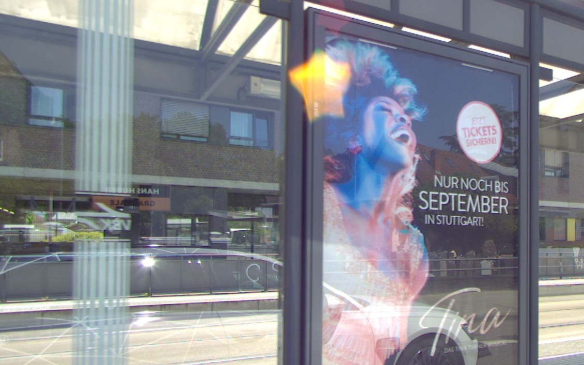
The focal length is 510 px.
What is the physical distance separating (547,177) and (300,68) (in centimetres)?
3277

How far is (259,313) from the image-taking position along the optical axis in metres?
10.7

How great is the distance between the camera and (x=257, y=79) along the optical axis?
4.02 m

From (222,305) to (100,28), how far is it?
31.2 feet

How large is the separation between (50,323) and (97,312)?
0.76m

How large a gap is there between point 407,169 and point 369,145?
21 cm

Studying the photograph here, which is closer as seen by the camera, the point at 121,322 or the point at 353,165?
the point at 353,165

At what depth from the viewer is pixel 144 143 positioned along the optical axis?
2228cm

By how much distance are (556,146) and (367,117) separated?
3838mm

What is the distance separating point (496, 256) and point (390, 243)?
25.6 inches

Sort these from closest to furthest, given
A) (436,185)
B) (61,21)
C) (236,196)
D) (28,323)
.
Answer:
1. (61,21)
2. (436,185)
3. (28,323)
4. (236,196)

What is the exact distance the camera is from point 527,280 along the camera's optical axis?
2.49 meters

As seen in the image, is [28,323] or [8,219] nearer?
[28,323]

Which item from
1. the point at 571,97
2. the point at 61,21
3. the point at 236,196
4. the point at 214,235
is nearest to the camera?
the point at 61,21

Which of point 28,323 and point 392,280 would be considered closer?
point 392,280

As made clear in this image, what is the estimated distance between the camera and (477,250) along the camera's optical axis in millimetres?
2411

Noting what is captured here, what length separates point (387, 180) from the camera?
224 centimetres

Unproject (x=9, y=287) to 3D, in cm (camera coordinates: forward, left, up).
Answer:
(1165, 591, -217)

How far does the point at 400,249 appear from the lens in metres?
2.25

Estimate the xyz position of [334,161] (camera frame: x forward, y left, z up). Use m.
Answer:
(2.17, -0.18, 0.09)

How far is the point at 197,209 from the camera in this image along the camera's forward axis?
22845 millimetres

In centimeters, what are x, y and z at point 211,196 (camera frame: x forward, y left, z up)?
(2312, 342, -63)

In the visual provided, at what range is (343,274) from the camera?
2132mm
